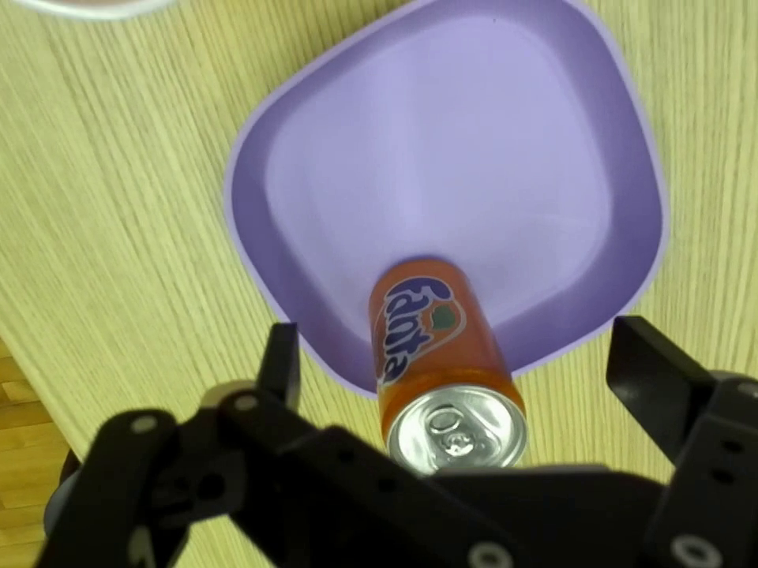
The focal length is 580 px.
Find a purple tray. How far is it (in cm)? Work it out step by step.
Location: (444, 150)
Edge pixels: (269, 302), (635, 93)
Size in pixels = sqrt((635 - 269)^2 + (302 - 93)^2) = 421 px
Real size ≈ 19.0 cm
Distance from the camera = focal length * real size / size in pixels = 580 * 19.0 / 421 = 26.2 cm
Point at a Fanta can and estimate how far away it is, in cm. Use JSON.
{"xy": [440, 338], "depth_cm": 24.0}
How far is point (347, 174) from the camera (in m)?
0.281
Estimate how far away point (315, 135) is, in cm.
27.2
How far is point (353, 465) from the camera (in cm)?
9.1
